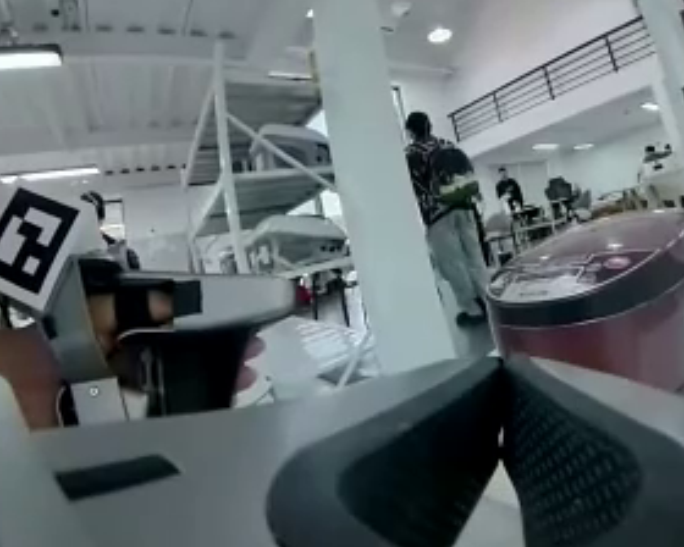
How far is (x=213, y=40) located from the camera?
9.299 feet

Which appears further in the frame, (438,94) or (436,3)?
(438,94)

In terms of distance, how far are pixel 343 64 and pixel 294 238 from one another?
78.6 centimetres

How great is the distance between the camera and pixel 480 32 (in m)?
6.940

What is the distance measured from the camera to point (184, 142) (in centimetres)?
473.1

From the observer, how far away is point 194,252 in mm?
3457

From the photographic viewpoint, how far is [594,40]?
4.778m

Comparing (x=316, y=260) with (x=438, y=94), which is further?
(x=438, y=94)

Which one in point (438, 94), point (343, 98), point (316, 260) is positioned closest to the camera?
point (343, 98)

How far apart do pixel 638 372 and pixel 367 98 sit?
1550 mm

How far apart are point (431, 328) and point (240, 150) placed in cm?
167.3

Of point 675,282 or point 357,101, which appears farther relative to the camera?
point 357,101

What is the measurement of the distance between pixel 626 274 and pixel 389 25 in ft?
27.042

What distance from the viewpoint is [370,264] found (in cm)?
159.8

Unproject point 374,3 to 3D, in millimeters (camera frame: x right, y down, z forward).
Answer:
(59, -1291, 1546)

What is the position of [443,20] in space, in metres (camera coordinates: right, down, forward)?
(1.874, -5.656, 6.936)

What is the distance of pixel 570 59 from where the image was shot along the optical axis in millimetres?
5350

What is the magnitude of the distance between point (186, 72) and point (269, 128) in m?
2.281

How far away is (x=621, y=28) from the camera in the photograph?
424.4cm

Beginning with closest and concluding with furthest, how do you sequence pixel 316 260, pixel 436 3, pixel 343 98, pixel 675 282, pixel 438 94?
pixel 675 282
pixel 343 98
pixel 316 260
pixel 436 3
pixel 438 94

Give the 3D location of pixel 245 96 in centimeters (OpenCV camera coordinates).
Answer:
(-50.6, -80.1, 173.9)

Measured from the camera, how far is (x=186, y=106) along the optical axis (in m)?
4.057

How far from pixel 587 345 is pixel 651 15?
2.851 meters
